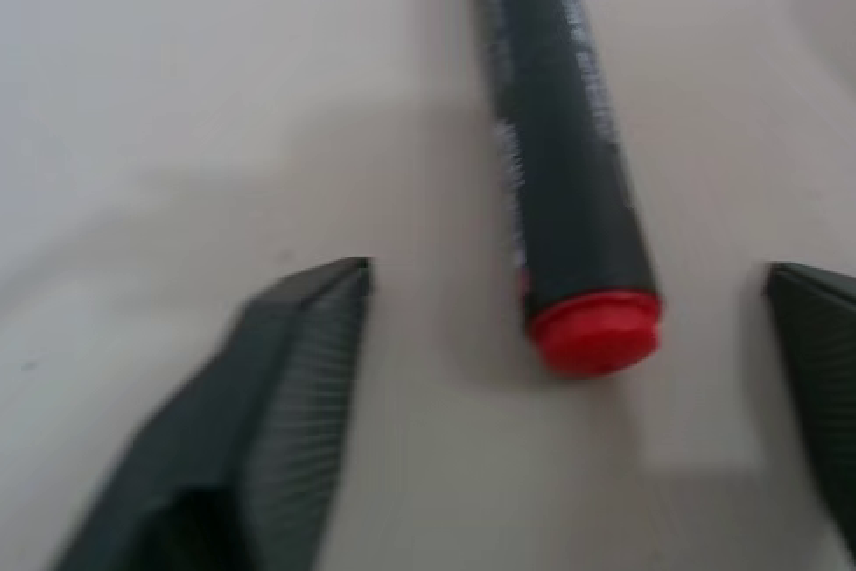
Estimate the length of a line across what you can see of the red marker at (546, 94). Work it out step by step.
True span ≈ 1.7 cm
Edge pixels: (493, 104), (603, 85)
Span in the image = sqrt((603 - 493)^2 + (104 - 85)^2) = 112 px
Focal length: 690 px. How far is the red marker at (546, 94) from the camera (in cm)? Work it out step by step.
Distance = focal length * true span / span in the image = 690 * 1.7 / 112 = 10.5 cm
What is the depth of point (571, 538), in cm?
8.8
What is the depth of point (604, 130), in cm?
10.2
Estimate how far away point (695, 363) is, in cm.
9.7
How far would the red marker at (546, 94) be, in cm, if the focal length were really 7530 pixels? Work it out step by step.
Distance = focal length * true span / span in the image = 7530 * 1.7 / 112 = 114.3 cm
